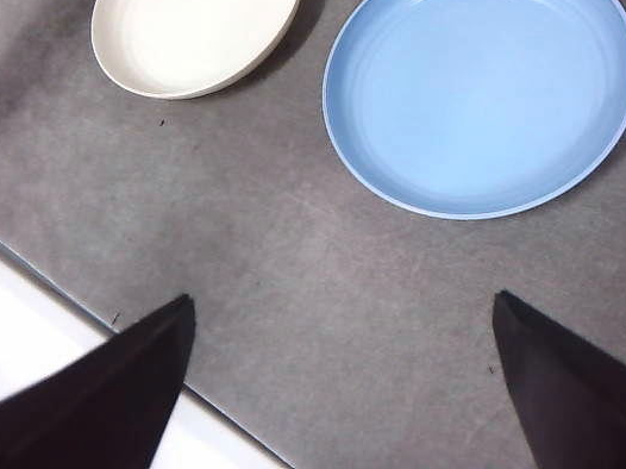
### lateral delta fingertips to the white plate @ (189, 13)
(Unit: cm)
Left by 13.5 cm.

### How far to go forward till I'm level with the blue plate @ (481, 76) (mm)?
266 mm.

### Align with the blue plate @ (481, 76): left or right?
Right.

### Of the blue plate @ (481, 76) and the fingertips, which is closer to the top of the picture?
The blue plate @ (481, 76).

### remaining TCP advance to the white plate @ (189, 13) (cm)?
38.9 cm.

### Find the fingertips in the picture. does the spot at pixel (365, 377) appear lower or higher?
Lower.

